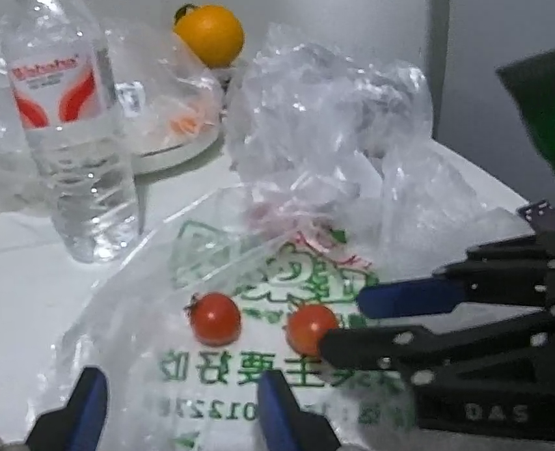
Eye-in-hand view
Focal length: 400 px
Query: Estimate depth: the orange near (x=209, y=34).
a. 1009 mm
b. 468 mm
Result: b
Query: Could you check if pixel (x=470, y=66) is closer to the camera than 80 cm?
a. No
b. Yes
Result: b
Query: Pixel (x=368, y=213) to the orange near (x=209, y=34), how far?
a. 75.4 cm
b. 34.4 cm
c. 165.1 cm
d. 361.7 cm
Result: b
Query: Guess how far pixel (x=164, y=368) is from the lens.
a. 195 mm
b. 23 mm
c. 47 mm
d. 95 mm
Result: a
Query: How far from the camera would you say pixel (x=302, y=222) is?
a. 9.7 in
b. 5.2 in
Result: a
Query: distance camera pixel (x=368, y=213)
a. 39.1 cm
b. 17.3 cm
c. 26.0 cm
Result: c
